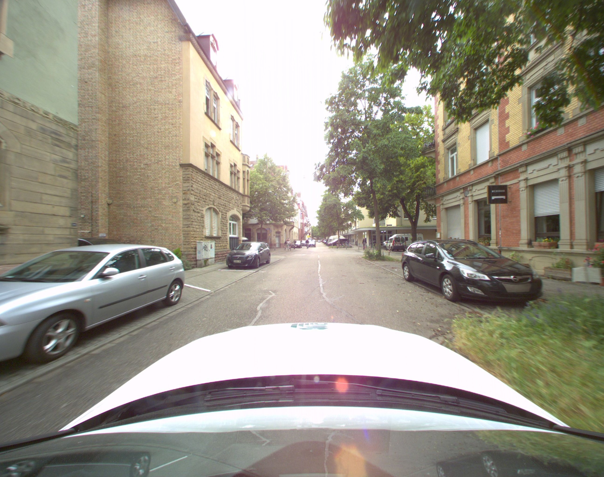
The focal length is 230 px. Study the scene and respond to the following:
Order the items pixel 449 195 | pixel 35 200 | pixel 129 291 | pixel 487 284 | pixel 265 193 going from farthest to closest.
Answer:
1. pixel 265 193
2. pixel 449 195
3. pixel 35 200
4. pixel 487 284
5. pixel 129 291

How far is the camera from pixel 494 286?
4.75 meters

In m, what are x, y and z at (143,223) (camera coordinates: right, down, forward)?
(-8.61, -0.72, 11.98)

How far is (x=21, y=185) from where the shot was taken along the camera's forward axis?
5100mm

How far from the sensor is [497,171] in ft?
33.1

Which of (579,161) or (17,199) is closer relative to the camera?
(17,199)

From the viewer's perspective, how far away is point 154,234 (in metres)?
11.9

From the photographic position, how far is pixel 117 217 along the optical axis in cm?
1209

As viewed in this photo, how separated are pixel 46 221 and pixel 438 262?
10.0m

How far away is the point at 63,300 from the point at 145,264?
164 centimetres

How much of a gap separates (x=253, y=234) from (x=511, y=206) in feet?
124

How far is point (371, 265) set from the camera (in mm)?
12781

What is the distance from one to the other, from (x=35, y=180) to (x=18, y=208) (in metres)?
0.76

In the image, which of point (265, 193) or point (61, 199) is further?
point (265, 193)

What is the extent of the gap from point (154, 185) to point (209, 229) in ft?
12.3

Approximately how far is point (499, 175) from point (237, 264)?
43.2ft

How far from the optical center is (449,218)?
14728 mm

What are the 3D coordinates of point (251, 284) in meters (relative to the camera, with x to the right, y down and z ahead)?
(-1.97, 1.66, 8.08)

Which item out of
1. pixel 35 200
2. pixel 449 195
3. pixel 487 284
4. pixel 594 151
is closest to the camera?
pixel 487 284

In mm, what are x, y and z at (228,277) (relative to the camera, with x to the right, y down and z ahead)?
(-3171, 1651, 9267)

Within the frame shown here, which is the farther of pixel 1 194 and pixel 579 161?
pixel 579 161

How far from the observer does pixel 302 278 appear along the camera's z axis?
8.81 metres

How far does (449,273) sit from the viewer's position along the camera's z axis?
18.2 feet
